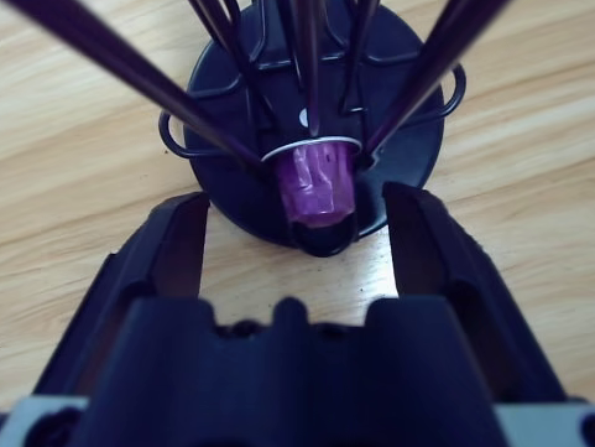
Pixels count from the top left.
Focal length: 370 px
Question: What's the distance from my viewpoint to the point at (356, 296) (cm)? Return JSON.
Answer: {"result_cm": 16.4}

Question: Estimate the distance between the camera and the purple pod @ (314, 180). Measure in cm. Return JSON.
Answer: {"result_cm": 12.1}

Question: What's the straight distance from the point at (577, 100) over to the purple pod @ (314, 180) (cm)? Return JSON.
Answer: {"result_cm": 12.4}

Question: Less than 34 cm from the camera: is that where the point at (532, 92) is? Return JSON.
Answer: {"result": true}

